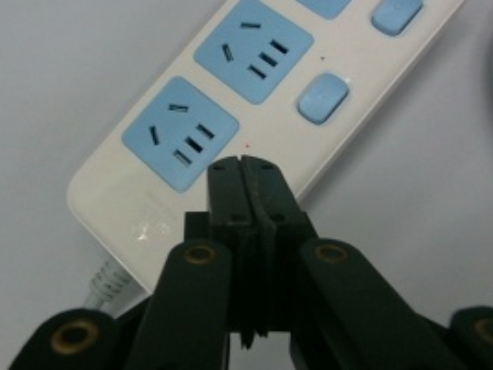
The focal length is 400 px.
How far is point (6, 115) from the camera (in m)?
0.205
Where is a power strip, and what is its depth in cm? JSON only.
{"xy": [269, 92], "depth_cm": 14.7}
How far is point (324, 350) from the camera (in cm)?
6.4
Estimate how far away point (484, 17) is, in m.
0.169
